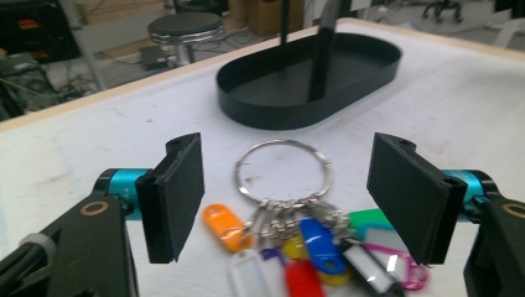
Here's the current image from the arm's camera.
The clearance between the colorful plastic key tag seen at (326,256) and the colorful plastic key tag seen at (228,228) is 3.2 centimeters.
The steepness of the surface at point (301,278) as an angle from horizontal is 3 degrees.
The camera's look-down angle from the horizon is 39 degrees.
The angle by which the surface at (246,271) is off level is 12 degrees.
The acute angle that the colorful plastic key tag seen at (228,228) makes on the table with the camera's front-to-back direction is 37 degrees.
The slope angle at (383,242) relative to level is 7 degrees.
